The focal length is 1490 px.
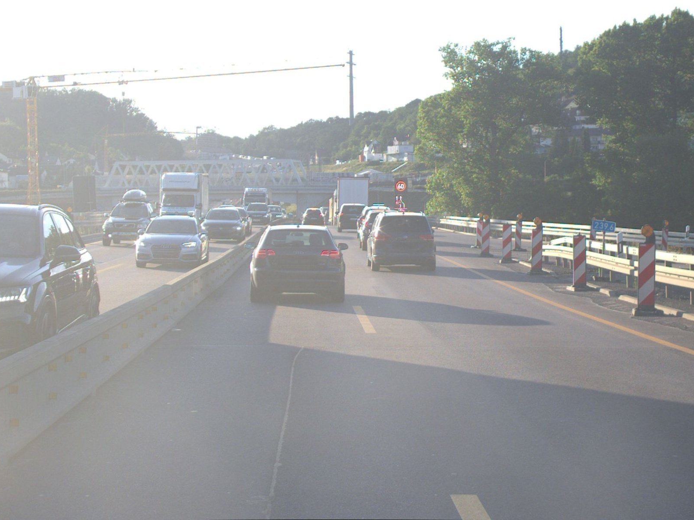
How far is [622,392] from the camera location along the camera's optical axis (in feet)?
45.0

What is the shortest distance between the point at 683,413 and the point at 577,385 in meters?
2.04

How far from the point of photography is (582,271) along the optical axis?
39146 mm

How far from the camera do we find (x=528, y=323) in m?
22.3

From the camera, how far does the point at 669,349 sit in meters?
18.3

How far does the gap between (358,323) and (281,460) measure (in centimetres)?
1229

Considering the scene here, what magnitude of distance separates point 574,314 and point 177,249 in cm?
1905

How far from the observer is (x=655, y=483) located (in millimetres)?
8927

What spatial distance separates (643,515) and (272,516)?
78.1 inches

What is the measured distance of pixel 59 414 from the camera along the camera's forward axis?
10.9 metres

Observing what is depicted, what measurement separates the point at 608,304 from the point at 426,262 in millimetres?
12711

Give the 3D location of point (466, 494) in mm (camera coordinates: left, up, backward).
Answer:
(-677, -1323, -8440)

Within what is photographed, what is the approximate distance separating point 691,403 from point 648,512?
514cm

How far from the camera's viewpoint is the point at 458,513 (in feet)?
26.3

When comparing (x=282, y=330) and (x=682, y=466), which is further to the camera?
(x=282, y=330)

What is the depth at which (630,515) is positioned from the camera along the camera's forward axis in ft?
26.4

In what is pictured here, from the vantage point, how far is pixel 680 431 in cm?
1123

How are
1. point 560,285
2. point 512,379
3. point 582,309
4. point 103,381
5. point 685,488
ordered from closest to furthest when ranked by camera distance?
point 685,488, point 103,381, point 512,379, point 582,309, point 560,285

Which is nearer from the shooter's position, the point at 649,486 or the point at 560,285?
the point at 649,486

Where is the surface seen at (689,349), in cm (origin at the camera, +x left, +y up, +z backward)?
(-420, -109, -1824)

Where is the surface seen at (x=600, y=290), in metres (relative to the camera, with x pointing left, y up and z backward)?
(-5.38, -0.65, -31.66)

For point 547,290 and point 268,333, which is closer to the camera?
point 268,333

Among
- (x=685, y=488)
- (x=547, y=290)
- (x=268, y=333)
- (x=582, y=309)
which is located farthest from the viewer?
(x=547, y=290)
